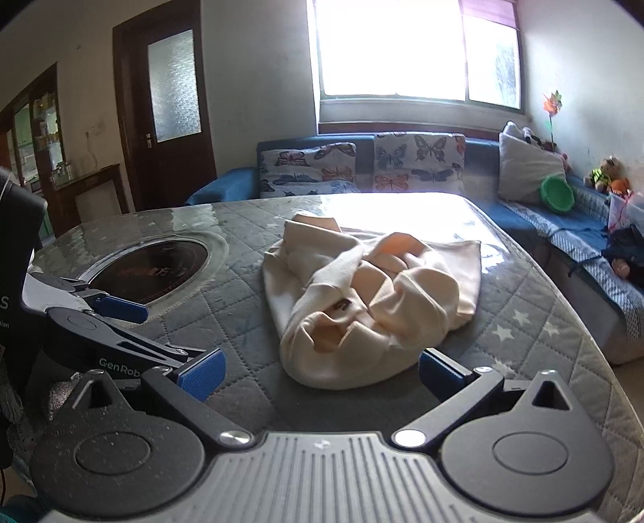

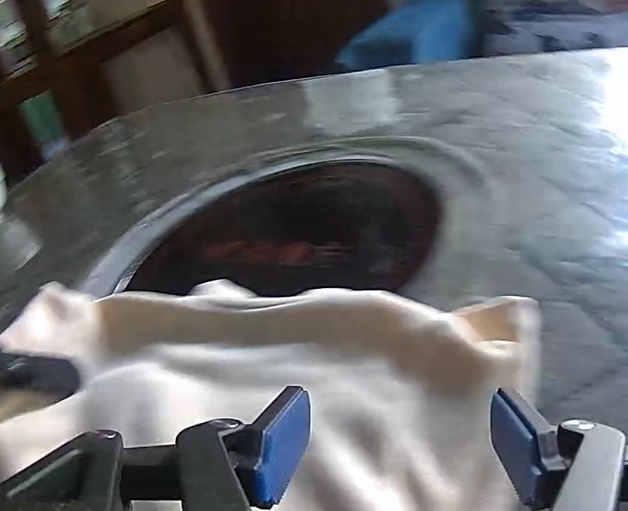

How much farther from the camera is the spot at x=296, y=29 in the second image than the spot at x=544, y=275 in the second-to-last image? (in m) 2.060 m
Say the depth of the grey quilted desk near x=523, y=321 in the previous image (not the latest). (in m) 0.259 m
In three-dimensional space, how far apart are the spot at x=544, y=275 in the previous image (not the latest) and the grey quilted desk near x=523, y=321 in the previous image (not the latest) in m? 0.130 m
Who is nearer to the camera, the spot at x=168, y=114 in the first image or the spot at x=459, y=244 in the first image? the spot at x=459, y=244 in the first image
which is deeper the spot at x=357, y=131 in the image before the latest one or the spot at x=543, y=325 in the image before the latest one the spot at x=357, y=131 in the image before the latest one
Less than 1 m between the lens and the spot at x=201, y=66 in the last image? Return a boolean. false
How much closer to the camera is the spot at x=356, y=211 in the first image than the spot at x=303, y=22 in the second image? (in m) 1.789 m
